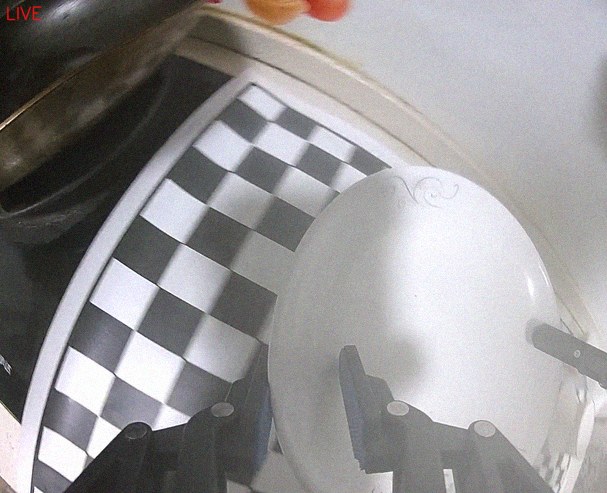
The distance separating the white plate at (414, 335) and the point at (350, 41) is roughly 0.323 m.
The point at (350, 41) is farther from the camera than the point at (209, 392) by 0.096 m.
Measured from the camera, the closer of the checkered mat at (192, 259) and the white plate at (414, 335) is the white plate.
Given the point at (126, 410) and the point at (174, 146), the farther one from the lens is the point at (174, 146).
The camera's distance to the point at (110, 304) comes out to 0.175 m.
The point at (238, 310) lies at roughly 0.211 m from the camera.
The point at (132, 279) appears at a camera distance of 0.188 m.
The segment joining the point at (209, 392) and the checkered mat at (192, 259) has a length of 0.101 m.
